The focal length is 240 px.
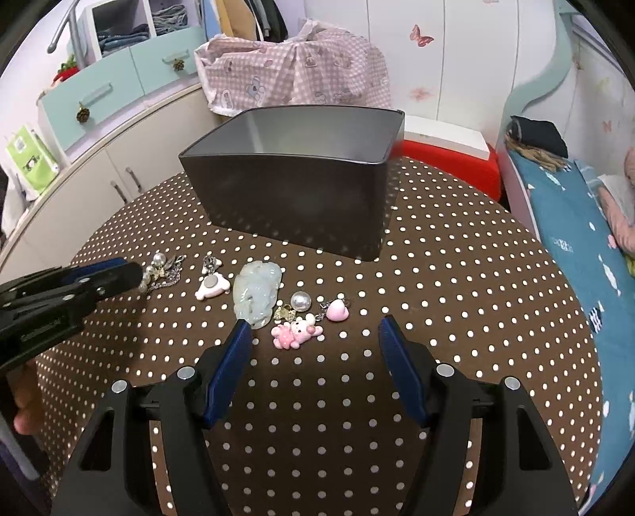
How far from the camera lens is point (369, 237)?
0.448 ft

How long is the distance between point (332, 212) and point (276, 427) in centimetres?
11.6

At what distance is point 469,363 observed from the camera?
10.3cm

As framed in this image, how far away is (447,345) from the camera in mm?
112

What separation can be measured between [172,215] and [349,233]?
0.185 metres

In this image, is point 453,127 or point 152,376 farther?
point 453,127

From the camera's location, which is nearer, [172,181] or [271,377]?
[271,377]

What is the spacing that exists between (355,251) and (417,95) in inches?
54.95

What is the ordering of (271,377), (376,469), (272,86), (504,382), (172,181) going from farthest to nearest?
(272,86) > (172,181) > (271,377) > (376,469) > (504,382)

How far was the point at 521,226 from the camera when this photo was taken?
153 millimetres

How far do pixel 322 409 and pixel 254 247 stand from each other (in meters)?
0.117

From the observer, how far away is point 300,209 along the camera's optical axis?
141mm

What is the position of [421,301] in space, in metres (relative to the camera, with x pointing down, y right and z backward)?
(0.021, 0.062, -0.130)

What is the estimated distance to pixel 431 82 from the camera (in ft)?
3.056

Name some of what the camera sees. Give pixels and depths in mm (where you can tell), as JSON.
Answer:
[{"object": "pearl charm", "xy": [300, 301], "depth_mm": 132}, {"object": "pale jade pendant", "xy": [256, 293], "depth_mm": 139}, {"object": "white bear charm", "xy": [212, 286], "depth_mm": 148}, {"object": "blue sheet", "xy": [575, 237]}, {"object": "pink checked cloth", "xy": [298, 67], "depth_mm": 550}, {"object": "brown polka-dot tablecloth", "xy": [436, 278], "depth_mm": 138}]

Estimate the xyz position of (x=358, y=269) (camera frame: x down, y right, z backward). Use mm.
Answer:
(3, 28, -150)

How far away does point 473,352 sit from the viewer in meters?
0.106

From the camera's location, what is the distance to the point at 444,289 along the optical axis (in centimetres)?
13.3
